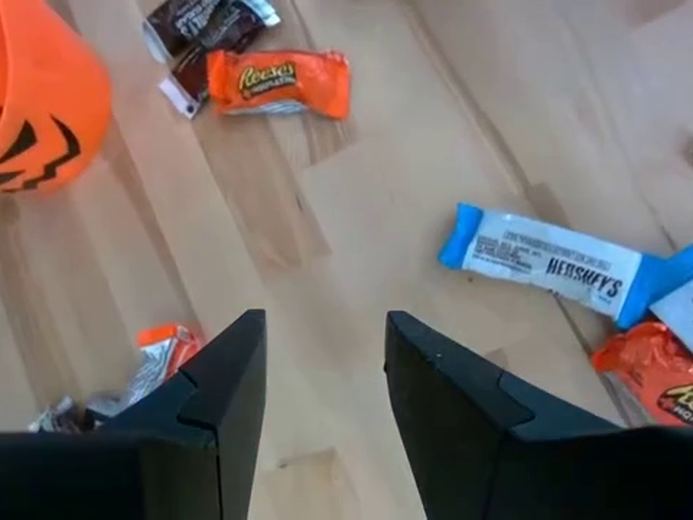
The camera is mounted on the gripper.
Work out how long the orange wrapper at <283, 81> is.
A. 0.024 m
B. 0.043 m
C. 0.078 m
C
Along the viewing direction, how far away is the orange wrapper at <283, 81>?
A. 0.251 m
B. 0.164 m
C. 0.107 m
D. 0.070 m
A
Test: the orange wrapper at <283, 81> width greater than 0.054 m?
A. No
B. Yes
A
